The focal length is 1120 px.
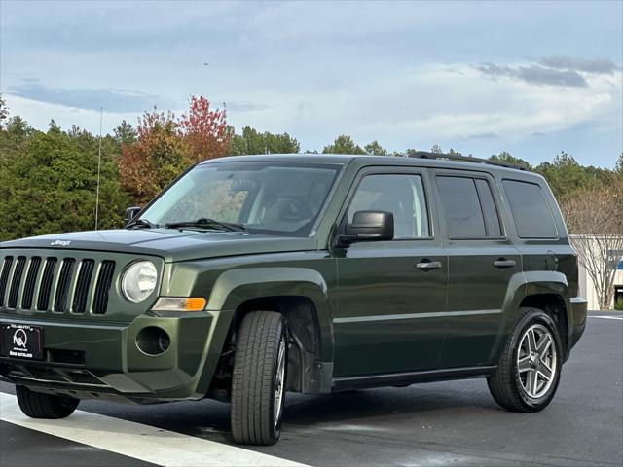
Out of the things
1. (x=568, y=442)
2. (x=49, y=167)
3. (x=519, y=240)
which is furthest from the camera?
(x=49, y=167)

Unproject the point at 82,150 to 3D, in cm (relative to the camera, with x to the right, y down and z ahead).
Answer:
(-1503, -546, 7362)

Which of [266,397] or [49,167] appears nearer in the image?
[266,397]

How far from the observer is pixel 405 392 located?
9969 mm

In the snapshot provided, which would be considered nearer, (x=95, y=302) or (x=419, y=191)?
(x=95, y=302)

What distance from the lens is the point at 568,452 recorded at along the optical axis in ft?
24.1

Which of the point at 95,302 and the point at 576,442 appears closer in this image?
the point at 95,302

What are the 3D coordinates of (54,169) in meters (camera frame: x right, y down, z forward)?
(-15.90, -3.94, 69.31)

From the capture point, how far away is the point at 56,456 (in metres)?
6.46

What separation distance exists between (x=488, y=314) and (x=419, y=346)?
87 centimetres

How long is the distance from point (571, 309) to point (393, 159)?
98.5 inches

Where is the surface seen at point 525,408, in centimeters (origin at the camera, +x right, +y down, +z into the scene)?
(170, 139, 893)

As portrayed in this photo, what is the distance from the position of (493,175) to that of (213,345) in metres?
3.54

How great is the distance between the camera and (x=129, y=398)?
6.59m

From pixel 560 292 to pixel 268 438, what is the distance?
365 cm

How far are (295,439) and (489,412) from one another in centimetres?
234

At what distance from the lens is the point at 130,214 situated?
8.85 metres

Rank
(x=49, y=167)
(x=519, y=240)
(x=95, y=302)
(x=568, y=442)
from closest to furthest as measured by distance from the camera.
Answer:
(x=95, y=302) → (x=568, y=442) → (x=519, y=240) → (x=49, y=167)

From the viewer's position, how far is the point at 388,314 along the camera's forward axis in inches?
300

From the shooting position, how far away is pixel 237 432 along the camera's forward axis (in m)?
6.74

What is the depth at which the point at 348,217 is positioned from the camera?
300 inches

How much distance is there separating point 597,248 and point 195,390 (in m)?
64.3

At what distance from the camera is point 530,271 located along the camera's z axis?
9.08 m
